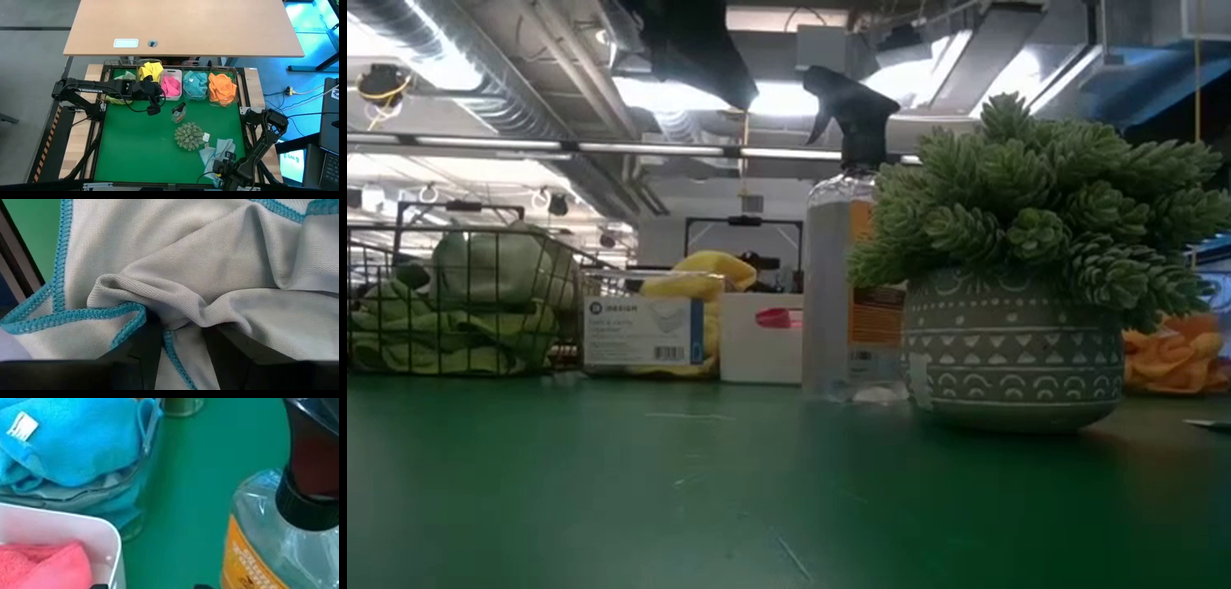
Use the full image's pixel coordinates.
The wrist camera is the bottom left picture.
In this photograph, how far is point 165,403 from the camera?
1.506ft

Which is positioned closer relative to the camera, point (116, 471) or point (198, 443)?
point (116, 471)

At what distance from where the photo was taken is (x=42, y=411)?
0.323 meters

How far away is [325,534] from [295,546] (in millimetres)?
16

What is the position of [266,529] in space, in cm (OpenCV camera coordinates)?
(5.0, 2.0, 22.3)

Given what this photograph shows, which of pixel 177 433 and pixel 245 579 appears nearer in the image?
pixel 245 579

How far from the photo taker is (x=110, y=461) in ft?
1.097

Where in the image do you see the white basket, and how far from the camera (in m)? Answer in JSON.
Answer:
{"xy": [1, 545], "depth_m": 0.356}

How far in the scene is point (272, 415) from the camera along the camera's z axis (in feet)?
1.485

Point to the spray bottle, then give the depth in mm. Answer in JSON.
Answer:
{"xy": [308, 545], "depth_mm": 204}

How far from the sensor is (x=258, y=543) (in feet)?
0.741

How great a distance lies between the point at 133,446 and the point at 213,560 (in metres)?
0.123

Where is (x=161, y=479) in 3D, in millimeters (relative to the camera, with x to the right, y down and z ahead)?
(-10, -13, 416)

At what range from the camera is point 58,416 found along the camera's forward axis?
319mm

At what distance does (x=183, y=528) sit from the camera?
0.383 m

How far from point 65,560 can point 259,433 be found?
24.5 cm

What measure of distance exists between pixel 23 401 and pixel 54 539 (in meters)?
0.121

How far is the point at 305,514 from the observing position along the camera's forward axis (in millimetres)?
188

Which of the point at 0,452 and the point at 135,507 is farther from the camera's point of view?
the point at 135,507
